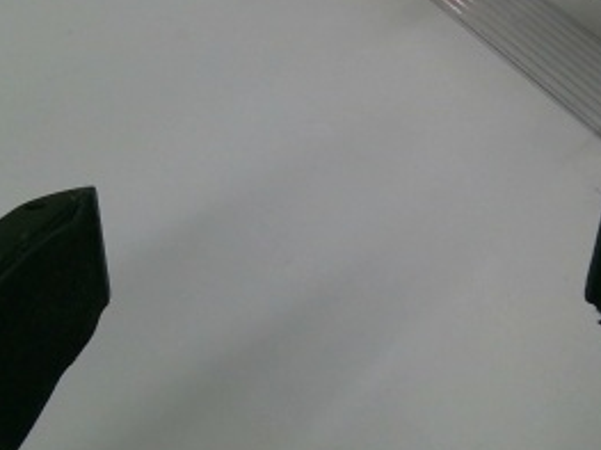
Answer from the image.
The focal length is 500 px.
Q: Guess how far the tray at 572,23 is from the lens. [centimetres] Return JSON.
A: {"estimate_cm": 38.3}
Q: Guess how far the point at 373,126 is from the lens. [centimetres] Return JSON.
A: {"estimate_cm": 29.6}
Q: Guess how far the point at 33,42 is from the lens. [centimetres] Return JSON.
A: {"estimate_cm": 28.1}
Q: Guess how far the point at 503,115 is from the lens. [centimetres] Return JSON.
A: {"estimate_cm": 32.1}
